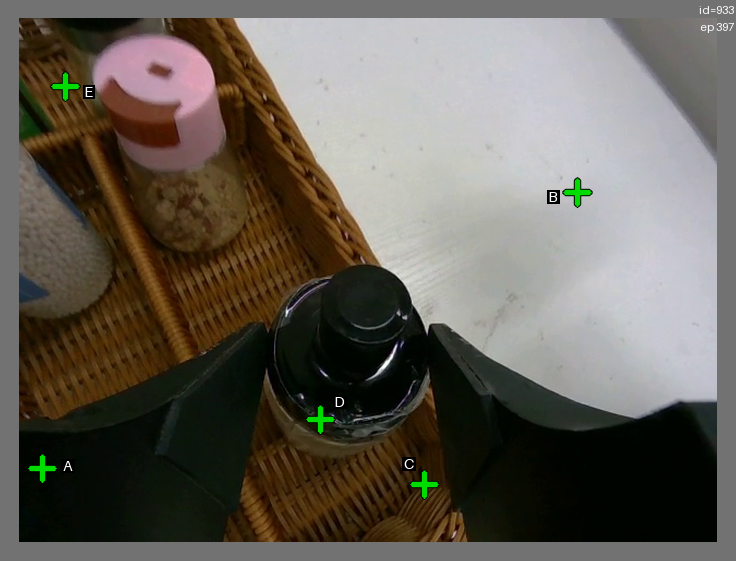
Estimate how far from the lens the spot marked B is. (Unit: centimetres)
35.6cm.

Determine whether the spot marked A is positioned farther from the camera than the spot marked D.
No.

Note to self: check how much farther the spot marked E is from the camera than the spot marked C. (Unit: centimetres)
4.7cm.

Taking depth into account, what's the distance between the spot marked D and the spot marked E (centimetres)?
29.5cm.

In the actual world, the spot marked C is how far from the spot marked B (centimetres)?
27.0cm.

